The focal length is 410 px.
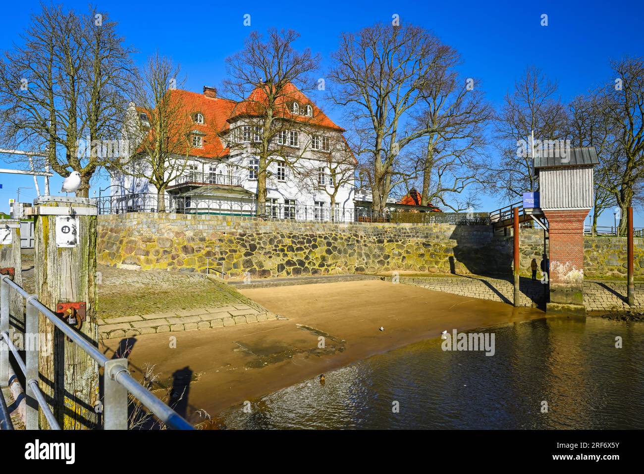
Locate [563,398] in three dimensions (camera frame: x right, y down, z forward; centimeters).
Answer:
(512, 342, 865)

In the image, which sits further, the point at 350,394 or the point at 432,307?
the point at 432,307

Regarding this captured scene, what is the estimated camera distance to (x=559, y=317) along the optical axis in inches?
682

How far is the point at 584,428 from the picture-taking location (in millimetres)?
7312

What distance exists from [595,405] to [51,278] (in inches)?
384

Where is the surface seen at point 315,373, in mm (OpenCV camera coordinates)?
(-140, 3095, 9273)

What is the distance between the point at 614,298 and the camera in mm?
19641

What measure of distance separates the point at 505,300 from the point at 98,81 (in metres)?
24.3

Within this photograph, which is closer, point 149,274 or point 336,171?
point 149,274

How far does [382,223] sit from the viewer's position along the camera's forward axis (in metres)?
27.3

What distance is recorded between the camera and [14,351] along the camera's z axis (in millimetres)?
3672

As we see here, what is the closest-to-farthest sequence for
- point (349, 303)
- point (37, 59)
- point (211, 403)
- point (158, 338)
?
point (211, 403) < point (158, 338) < point (349, 303) < point (37, 59)

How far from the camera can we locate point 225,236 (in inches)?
819

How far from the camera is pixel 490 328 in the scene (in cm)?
1492

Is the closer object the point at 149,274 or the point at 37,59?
the point at 149,274

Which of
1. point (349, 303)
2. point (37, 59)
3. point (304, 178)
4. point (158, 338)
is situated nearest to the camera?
point (158, 338)

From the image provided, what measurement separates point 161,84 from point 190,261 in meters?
10.8

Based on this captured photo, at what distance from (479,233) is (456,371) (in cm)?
2000

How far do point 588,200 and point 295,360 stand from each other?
49.4 ft

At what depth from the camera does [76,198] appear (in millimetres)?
3773

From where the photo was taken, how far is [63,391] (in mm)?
3729

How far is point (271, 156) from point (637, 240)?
26.7m

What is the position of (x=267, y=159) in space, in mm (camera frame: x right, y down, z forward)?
(-4058, -5763, 30594)
